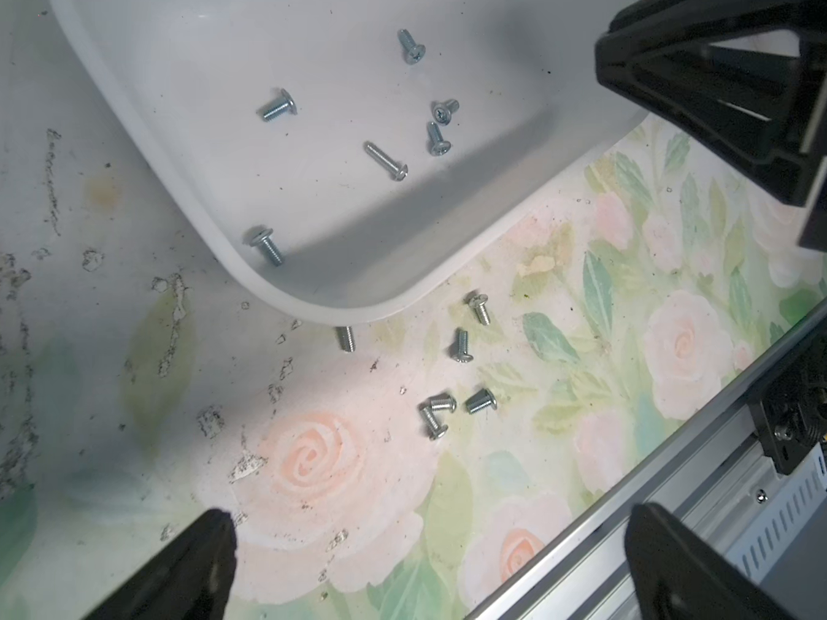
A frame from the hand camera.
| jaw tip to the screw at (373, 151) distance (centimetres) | 17 |
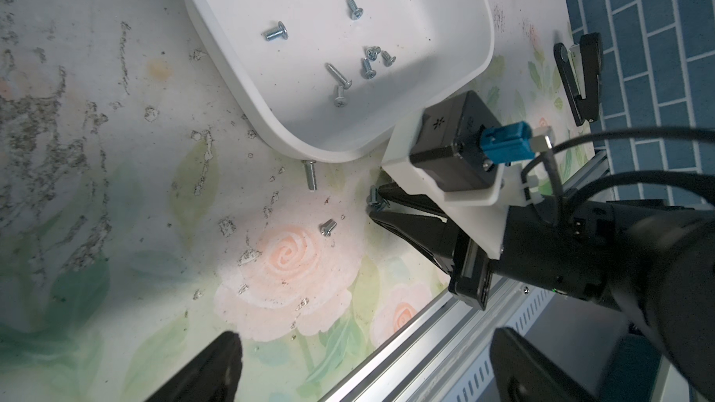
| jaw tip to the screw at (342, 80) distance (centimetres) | 19 |
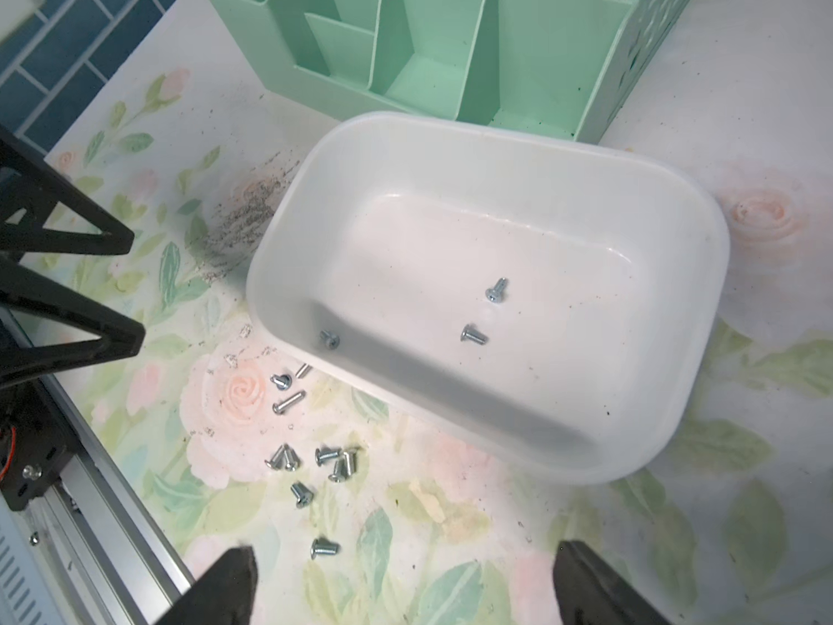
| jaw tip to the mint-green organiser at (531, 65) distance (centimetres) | 29 |
